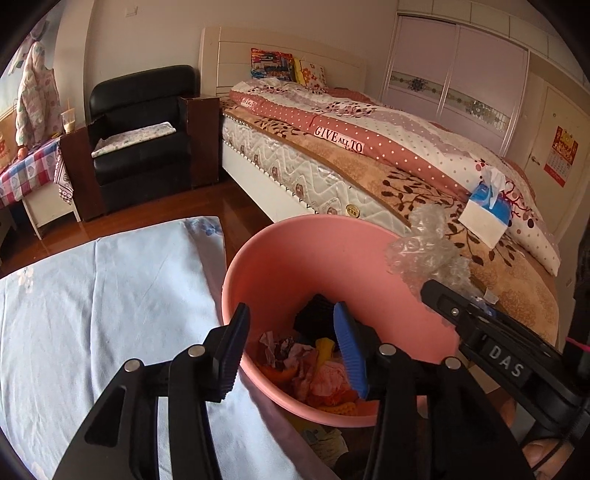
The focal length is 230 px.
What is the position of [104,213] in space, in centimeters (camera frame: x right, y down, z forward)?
(-109.4, -21.3, 96.9)

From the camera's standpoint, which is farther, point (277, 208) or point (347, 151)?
point (277, 208)

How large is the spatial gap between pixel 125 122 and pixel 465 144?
1.813m

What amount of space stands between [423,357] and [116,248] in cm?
36.9

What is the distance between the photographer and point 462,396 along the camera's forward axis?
0.048 metres

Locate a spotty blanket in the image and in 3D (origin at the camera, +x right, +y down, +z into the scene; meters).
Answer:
(398, 137), at (0.266, -0.288, 0.481)

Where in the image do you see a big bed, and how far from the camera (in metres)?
[368, 155], 0.534 metres

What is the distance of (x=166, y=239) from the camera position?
0.232m

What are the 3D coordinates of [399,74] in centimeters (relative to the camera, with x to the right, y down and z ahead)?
(137.1, -228.8, 204.6)

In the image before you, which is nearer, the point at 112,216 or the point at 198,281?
the point at 198,281

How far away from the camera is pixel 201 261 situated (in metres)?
0.221

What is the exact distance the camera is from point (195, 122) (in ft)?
3.231

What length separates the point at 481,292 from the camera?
31.1 cm

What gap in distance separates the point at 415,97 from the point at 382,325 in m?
2.987

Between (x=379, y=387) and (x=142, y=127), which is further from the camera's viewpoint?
(x=142, y=127)

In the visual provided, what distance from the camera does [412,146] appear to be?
45.7cm

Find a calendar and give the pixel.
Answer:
(562, 155)

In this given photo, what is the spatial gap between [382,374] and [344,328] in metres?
0.032

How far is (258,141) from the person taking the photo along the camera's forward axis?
85.7cm

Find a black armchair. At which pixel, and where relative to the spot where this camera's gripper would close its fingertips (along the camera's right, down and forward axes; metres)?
(143,129), offset (-0.908, -0.769, 0.874)

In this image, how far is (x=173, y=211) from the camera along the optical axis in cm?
108.4
